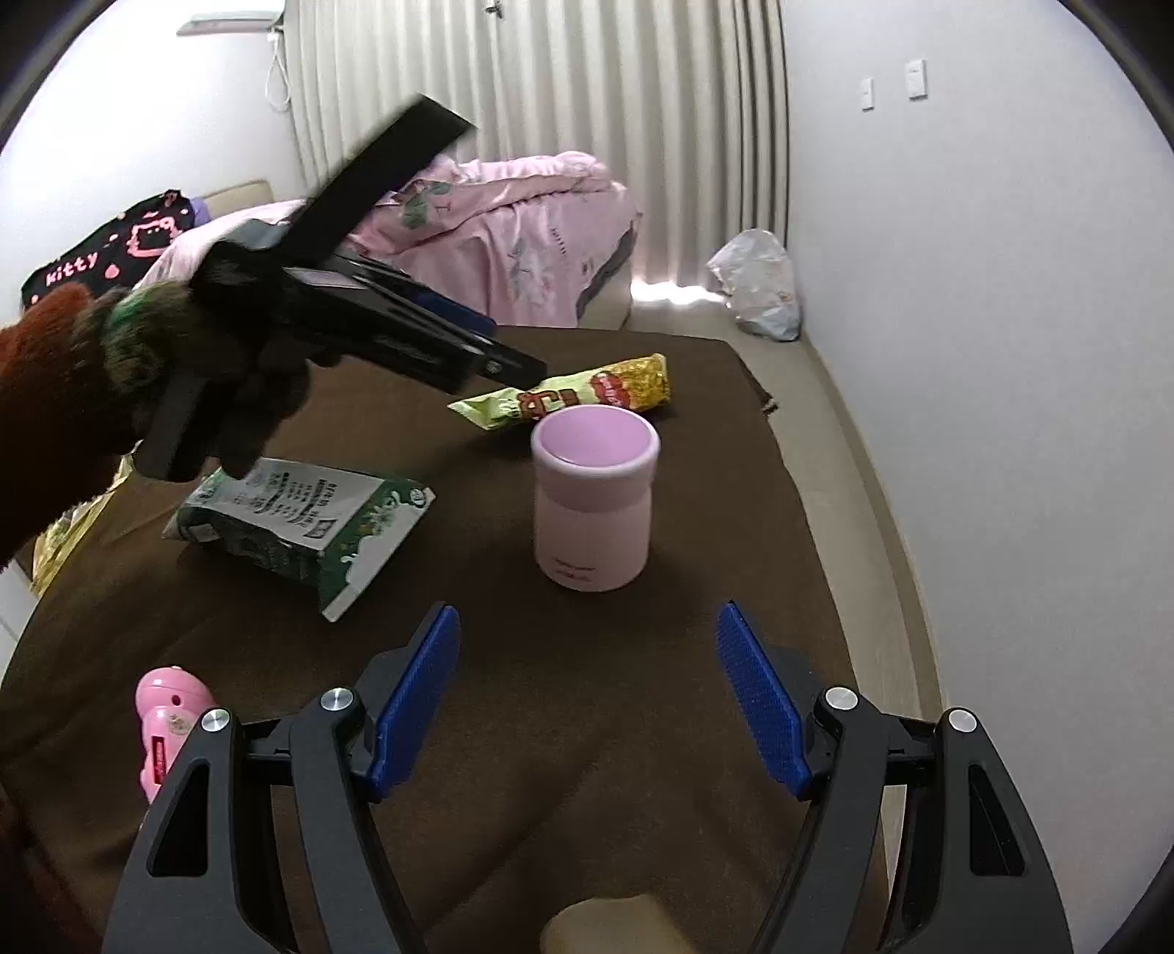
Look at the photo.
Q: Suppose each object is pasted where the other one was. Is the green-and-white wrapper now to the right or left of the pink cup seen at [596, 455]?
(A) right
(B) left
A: A
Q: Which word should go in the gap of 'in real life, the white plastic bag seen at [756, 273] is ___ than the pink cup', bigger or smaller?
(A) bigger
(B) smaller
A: A
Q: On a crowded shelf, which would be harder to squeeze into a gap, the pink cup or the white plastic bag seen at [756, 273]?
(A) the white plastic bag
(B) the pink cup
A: A
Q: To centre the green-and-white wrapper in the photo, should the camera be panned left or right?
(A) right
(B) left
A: B
